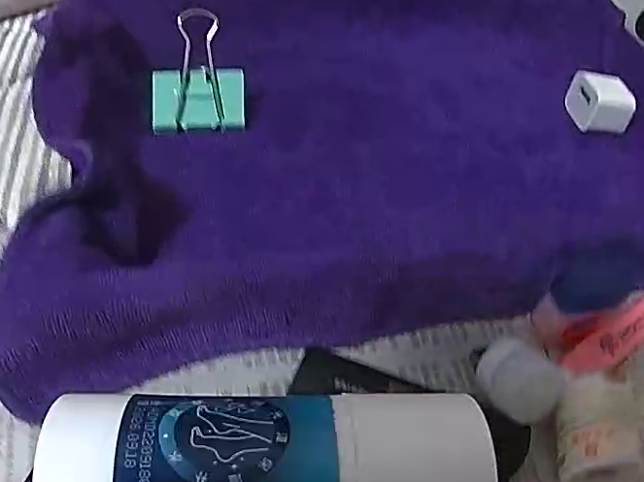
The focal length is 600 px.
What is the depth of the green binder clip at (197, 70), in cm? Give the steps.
True span ≈ 3.9 cm
Endpoints: (155, 70), (242, 70)
Span in the image = 242 - 155 = 87 px
Distance from the camera = focal length · true span / span in the image = 600 · 3.9 / 87 = 26.9 cm
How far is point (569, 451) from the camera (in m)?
0.165
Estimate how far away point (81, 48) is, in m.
0.239
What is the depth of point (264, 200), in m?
0.236
